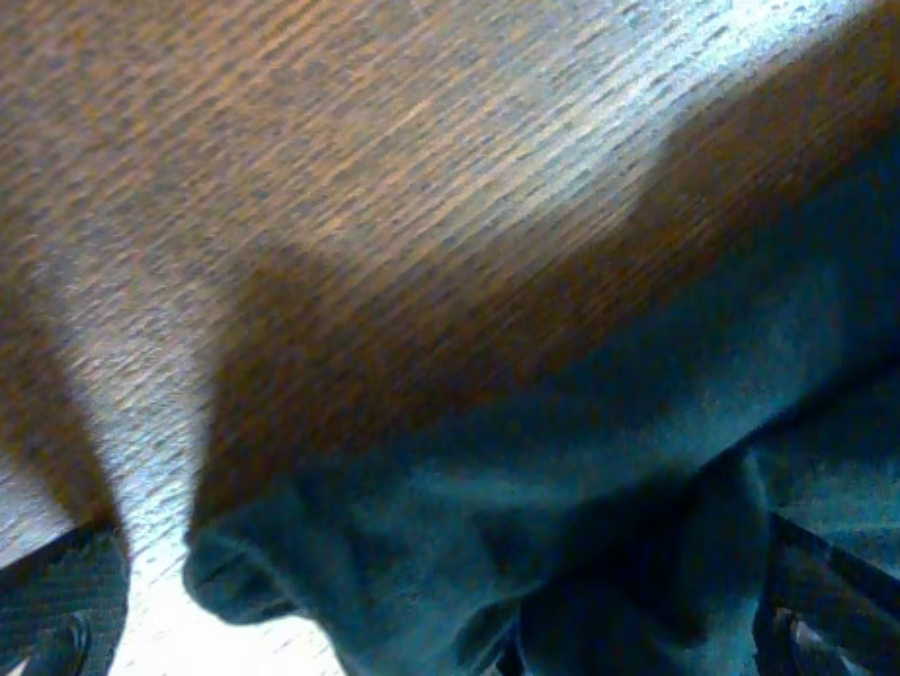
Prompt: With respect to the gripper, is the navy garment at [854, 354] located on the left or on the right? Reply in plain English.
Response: To grasp the navy garment, the jaws have to slide right.

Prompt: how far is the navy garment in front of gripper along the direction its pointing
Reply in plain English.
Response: Along where the gripper points, the separation between its tips and the navy garment is 0.5 inches.

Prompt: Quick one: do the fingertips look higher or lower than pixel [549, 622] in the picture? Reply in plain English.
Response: The fingertips are higher in the picture.

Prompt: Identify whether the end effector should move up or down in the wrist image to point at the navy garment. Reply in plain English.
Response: To aim directly at the navy garment, the end effector must shift, in its own camera frame, up.

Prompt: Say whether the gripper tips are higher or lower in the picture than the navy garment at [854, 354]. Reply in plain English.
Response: The gripper tips are lower in the picture.

